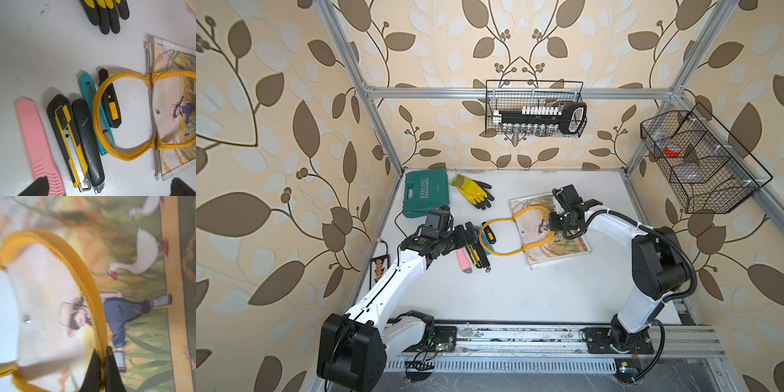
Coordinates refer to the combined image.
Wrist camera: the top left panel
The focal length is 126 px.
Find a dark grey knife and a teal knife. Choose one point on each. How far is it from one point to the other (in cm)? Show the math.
Dark grey knife: at (87, 140), depth ≈ 21.0 cm
Teal knife: at (88, 91), depth ≈ 22.4 cm
Difference in the image plane ≈ 7.8 cm
Depth difference = 22.4 - 21.0 = 1.4 cm
Distance = sqrt(difference in the image plane^2 + depth difference^2) = sqrt(7.8^2 + 1.4^2) = 7.9 cm
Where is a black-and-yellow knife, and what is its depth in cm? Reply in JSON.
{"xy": [65, 137], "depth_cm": 19.2}
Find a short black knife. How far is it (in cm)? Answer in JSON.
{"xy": [110, 102], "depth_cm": 24.0}
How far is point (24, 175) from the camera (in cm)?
17.5
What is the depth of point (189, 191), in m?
0.076
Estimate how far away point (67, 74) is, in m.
0.212
